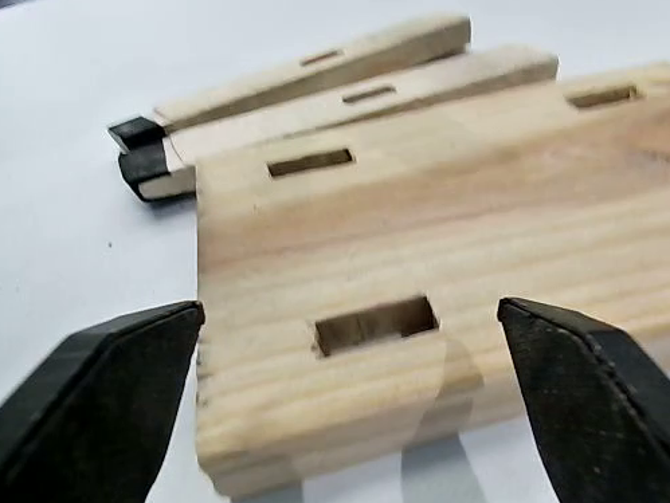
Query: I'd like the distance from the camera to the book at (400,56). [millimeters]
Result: No book in view
Query: seat board visible?
Result: Yes
Query: How far away does pixel (623,106) sit from the point where this was shot in millimeters?
Result: 195 mm
Query: Does the gap between the lens and pixel (379,298) exceed 300 mm?
Result: No
